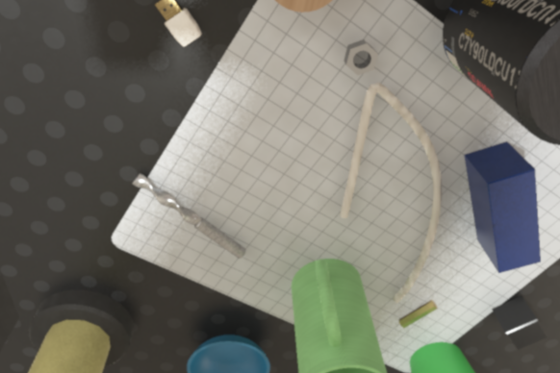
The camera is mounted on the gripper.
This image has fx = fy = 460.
distance from fingertips to the plug at (x=178, y=20) - 248mm
wrist-cam gripper alignment to the can at (x=525, y=47) - right 113mm, up 2mm
the nut at (x=367, y=63) side relative to gripper (left/right) - right
forward distance from the jaw tips along the approach axis to the block at (x=504, y=206) - 206mm
the block at (x=504, y=206) left or right of hand - right
left-right and up-down from the gripper axis to the mug at (x=336, y=346) - right 40mm, down 215mm
tool tip to the drill bit at (x=191, y=217) - 297mm
